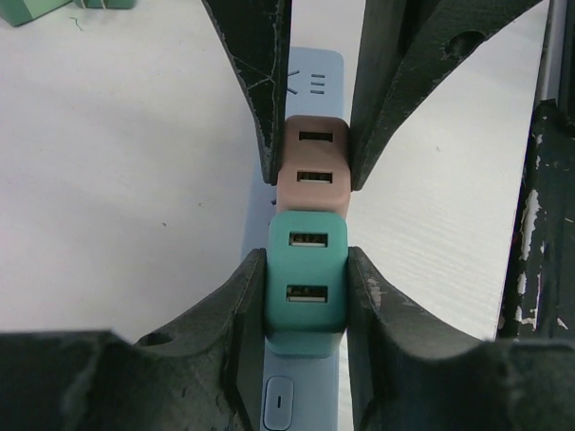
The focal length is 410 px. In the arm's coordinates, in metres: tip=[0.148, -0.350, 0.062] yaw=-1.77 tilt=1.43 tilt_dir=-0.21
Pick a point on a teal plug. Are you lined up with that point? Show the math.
Teal plug: at (306, 281)
Going straight down, the gripper lands at: (308, 255)
Gap right in the image ~ -0.002 m
Gap up in the image ~ -0.018 m
Image right, in the arm's axes = (cos(yaw), sin(yaw)) = (cos(-1.77), sin(-1.77)) = (-0.198, -0.980)
Image up, in the arm's axes = (-sin(yaw), cos(yaw)) = (0.980, -0.198)
Move = gap right * image right + gap up * image up = -0.002 * (-0.198, -0.980) + (-0.018) * (0.980, -0.198) = (-0.017, 0.006) m
Target = tip + move = (0.148, -0.350) + (-0.017, 0.006) = (0.131, -0.344) m
Distance to move = sqrt((-0.017)**2 + 0.006**2) = 0.018 m
Lined up (within 0.02 m)? 0.018 < 0.02, so yes
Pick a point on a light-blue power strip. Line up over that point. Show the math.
Light-blue power strip: at (300, 379)
Going straight down, the gripper lands at: (308, 255)
Gap right in the image ~ -0.002 m
Gap up in the image ~ -0.038 m
Image right, in the arm's axes = (cos(yaw), sin(yaw)) = (cos(-1.77), sin(-1.77)) = (-0.198, -0.980)
Image up, in the arm's axes = (-sin(yaw), cos(yaw)) = (0.980, -0.198)
Move = gap right * image right + gap up * image up = -0.002 * (-0.198, -0.980) + (-0.038) * (0.980, -0.198) = (-0.037, 0.009) m
Target = tip + move = (0.148, -0.350) + (-0.037, 0.009) = (0.111, -0.341) m
Distance to move = sqrt((-0.037)**2 + 0.009**2) = 0.038 m
Lined up to begin with (within 0.02 m)? 0.038 >= 0.02, so no
